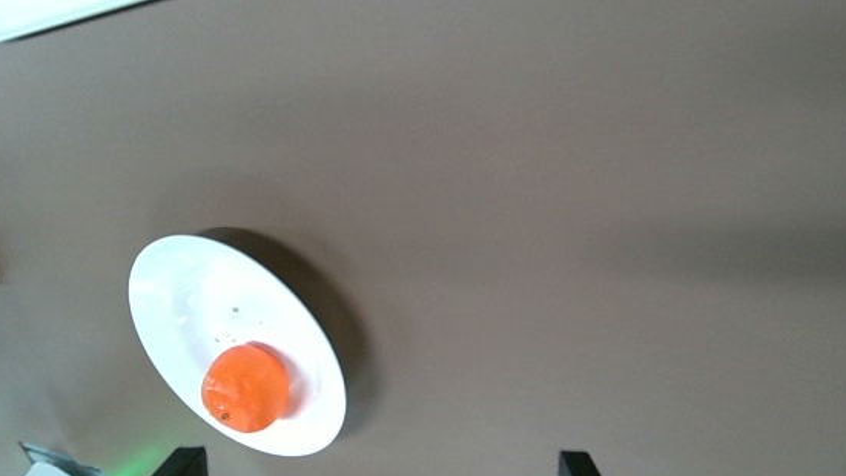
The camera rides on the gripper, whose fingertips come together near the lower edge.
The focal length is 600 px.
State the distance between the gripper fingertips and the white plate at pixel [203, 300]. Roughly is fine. 16 inches
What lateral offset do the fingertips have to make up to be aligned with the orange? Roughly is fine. 5 inches to the left
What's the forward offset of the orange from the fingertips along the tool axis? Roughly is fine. 12 inches
